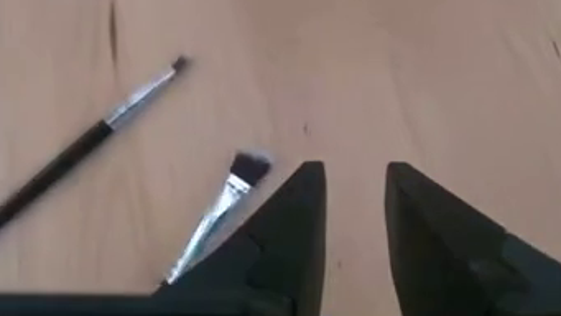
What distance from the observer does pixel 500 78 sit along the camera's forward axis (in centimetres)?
19.2

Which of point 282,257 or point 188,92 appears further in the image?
point 188,92

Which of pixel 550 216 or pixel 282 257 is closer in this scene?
pixel 282 257

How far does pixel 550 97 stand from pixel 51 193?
180 millimetres

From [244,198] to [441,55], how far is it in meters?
0.090

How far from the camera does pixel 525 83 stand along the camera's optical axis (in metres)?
0.192

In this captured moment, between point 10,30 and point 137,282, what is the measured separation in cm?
10.4

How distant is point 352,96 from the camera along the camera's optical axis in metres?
0.192

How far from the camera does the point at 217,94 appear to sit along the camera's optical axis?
0.192 m

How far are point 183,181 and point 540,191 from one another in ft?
0.407

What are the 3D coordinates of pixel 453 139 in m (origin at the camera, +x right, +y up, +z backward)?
(0.062, 0.007, -0.188)

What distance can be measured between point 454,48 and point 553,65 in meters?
0.038

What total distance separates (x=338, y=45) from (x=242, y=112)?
4.4 cm

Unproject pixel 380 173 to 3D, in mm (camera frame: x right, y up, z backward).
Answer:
(35, -5, -186)

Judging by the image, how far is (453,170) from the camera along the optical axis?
186mm

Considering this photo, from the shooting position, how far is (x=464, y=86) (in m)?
0.192

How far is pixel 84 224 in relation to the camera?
0.604 feet

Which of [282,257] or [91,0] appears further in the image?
[91,0]

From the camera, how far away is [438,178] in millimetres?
185

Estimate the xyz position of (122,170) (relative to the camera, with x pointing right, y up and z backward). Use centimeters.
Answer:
(-5.4, -0.4, -18.8)

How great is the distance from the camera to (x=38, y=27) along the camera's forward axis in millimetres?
198
